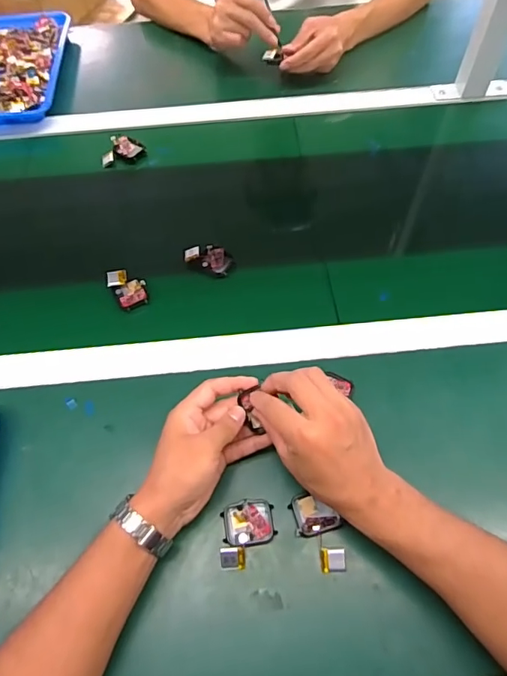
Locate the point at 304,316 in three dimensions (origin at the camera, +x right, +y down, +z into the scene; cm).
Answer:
(6.2, -2.6, 56.3)

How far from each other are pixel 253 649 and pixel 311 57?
0.77 meters

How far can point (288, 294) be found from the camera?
0.57 m

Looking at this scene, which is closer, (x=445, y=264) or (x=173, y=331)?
(x=173, y=331)

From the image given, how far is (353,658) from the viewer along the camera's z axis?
377 mm

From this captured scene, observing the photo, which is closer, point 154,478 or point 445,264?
point 154,478

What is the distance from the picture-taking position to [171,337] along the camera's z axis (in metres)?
0.55

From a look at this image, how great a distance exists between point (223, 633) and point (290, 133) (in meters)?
0.66

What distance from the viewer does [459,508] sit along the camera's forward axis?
1.435 ft

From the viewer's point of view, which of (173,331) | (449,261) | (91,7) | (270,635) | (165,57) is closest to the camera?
(270,635)

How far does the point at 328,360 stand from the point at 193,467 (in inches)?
8.01

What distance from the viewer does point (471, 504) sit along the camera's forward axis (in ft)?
1.42

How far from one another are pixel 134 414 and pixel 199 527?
13.6 centimetres

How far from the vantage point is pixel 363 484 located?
0.37 metres

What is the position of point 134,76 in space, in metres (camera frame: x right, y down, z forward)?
(-0.209, -0.458, 0.816)

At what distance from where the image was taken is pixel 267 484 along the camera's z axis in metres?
0.44

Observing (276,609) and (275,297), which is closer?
(276,609)

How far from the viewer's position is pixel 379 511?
36.8 centimetres

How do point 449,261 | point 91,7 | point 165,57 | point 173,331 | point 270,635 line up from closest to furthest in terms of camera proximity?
1. point 270,635
2. point 173,331
3. point 449,261
4. point 165,57
5. point 91,7

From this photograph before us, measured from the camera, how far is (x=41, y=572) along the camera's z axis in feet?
1.36

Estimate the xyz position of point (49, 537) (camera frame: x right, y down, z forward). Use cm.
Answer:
(-18.7, 18.3, 42.6)

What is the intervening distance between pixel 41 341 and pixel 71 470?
0.531 ft

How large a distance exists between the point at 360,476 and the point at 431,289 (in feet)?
1.61
